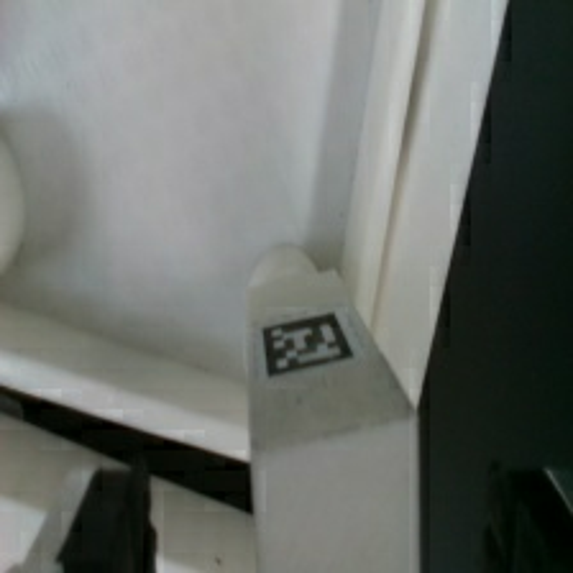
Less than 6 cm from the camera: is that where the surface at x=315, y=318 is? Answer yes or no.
No.
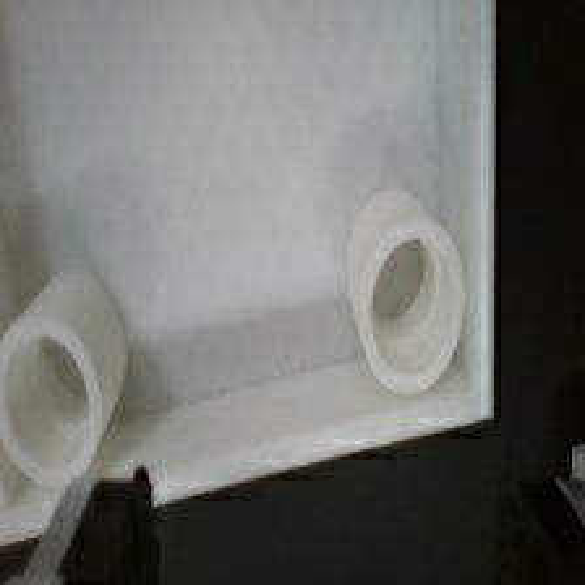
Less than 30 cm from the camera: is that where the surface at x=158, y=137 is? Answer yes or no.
Yes.
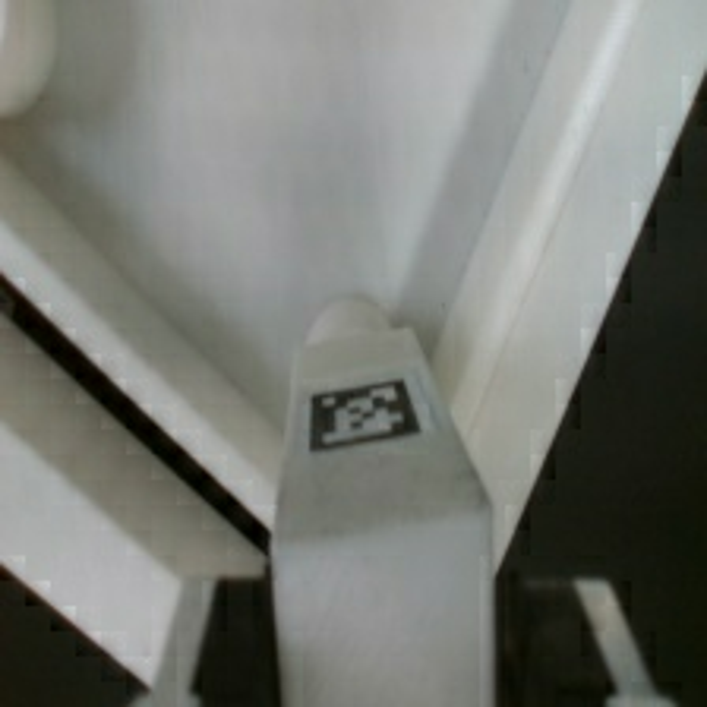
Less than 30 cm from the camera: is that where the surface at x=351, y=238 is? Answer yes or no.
Yes.
